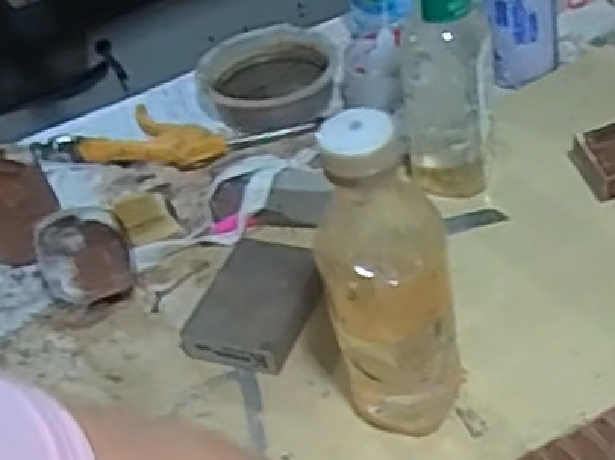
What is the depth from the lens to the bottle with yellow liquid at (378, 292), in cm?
51.7
